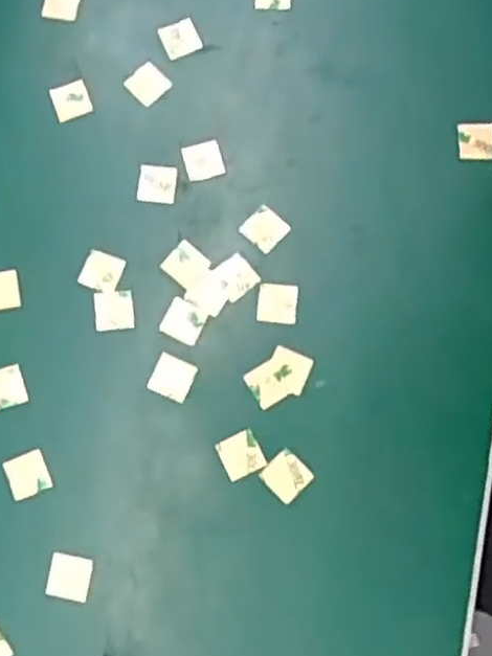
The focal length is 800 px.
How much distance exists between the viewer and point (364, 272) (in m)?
0.327

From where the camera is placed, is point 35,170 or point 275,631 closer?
point 275,631

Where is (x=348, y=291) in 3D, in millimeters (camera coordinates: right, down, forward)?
(41, -15, 326)

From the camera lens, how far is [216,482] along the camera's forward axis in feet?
1.018

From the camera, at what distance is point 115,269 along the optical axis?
32.4 cm

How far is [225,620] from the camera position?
0.990ft

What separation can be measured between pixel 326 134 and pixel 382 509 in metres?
0.153

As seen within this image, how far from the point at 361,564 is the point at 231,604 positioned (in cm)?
5.1

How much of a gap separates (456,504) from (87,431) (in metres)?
0.144

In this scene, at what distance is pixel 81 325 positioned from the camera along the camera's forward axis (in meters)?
0.321

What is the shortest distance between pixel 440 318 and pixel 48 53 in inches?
7.98

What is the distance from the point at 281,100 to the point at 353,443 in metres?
0.144

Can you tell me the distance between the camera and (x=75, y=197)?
1.088 ft

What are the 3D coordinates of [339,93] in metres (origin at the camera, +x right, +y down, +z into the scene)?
(0.040, -0.100, 0.341)

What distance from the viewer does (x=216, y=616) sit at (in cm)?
30.2

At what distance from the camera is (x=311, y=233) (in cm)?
32.9

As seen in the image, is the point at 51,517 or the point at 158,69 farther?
the point at 158,69

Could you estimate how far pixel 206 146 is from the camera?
1.095 feet

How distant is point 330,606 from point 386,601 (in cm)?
2.1

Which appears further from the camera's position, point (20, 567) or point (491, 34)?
point (491, 34)

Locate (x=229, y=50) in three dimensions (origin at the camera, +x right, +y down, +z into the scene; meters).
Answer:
(-0.007, -0.121, 0.343)
